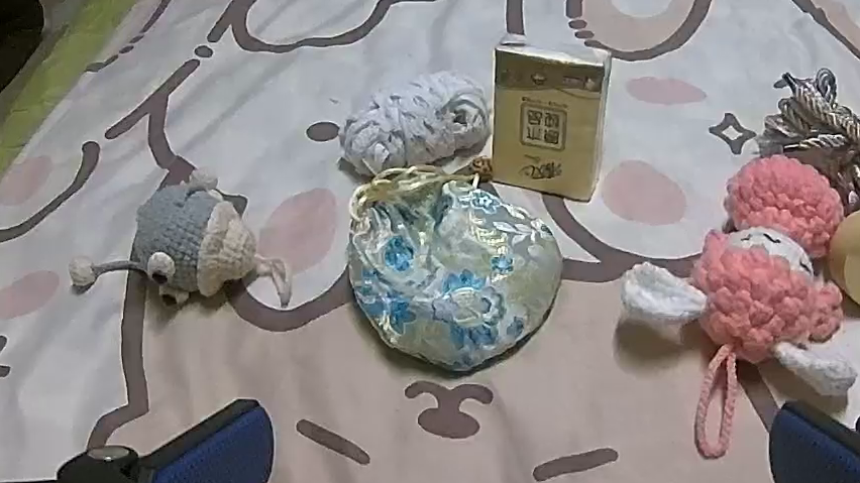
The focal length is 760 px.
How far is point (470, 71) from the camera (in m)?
0.468
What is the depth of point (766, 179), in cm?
33.2
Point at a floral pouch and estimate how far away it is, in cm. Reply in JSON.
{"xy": [452, 271], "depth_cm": 31.5}
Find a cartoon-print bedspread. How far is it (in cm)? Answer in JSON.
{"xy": [542, 481], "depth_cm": 27.2}
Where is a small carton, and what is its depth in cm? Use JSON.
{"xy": [548, 94], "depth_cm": 35.3}
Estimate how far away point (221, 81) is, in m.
0.469
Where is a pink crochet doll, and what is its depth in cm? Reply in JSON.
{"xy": [755, 294], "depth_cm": 28.6}
